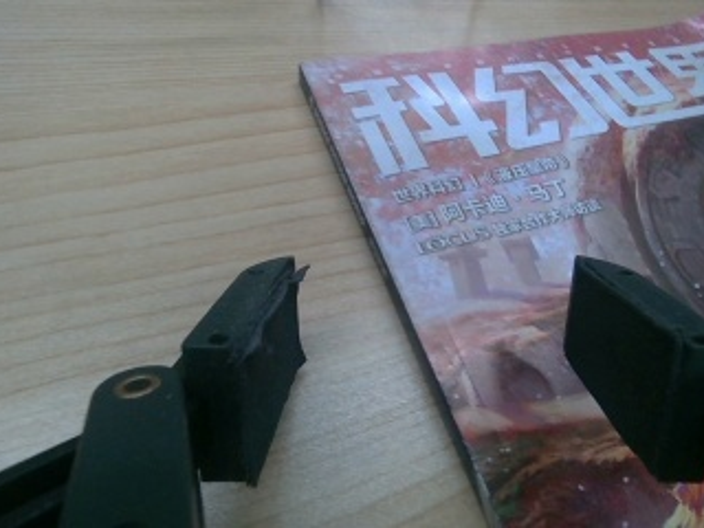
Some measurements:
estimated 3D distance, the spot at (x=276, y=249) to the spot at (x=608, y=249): 9 cm
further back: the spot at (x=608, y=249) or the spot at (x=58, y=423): the spot at (x=608, y=249)
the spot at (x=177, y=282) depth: 12 cm
